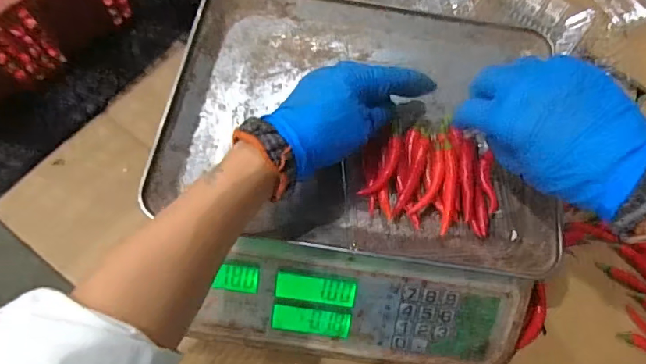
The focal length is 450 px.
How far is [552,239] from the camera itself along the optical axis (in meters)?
0.34

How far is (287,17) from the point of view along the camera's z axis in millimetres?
432

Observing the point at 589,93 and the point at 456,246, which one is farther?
the point at 456,246

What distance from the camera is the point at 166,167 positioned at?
14.53 inches

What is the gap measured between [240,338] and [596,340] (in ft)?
1.14

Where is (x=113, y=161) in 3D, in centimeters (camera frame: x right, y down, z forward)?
(-22.3, -2.3, 50.1)

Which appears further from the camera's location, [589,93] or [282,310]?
[282,310]

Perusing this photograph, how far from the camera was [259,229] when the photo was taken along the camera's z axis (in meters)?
0.35

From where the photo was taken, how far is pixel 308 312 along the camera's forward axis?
402 millimetres

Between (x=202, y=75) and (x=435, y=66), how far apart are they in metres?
0.21

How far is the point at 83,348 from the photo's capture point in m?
0.23

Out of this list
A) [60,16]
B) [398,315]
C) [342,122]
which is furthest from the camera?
[60,16]

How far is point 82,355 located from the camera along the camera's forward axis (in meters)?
0.23

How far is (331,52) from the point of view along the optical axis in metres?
0.42

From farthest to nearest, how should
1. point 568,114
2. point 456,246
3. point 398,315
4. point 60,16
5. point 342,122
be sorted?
point 60,16 → point 398,315 → point 456,246 → point 342,122 → point 568,114

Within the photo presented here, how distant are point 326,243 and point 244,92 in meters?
0.16

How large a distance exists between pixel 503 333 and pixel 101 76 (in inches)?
20.55

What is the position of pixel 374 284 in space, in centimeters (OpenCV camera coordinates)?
(4.5, 8.7, 38.1)

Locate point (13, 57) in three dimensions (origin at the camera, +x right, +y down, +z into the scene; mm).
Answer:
(-311, -126, 477)

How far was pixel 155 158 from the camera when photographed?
0.37 meters

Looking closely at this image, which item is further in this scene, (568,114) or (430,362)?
(430,362)

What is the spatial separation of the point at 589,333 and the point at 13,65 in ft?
2.11

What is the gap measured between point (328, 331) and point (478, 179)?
187 millimetres
